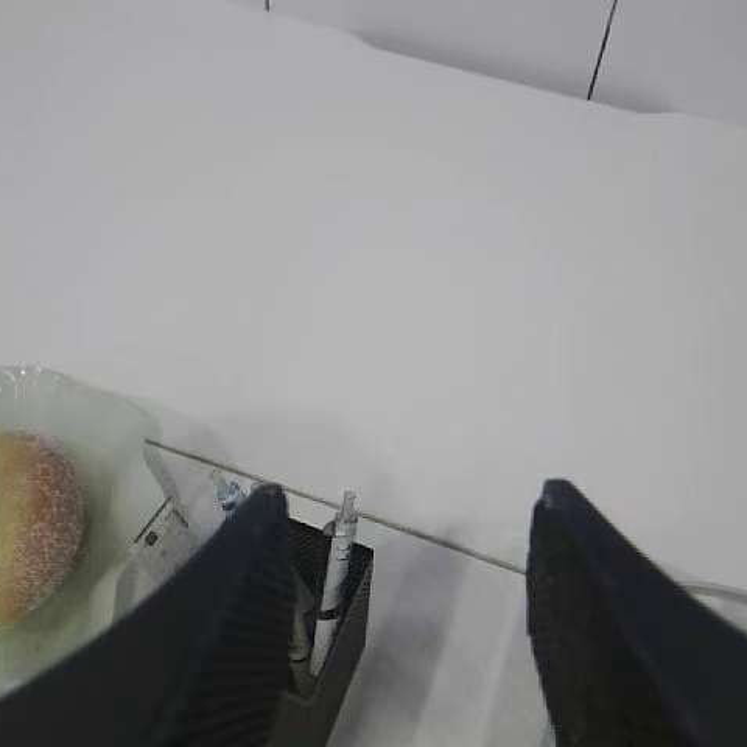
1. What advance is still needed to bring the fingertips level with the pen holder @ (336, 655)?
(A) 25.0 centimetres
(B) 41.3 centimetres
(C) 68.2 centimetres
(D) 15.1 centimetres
D
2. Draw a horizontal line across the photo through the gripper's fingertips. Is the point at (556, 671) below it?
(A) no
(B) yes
B
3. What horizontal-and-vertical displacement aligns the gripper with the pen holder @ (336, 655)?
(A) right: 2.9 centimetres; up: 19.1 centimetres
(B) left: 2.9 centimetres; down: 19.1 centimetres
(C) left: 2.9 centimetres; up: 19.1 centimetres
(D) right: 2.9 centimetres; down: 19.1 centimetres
B
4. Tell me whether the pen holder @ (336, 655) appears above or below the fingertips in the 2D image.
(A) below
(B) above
A
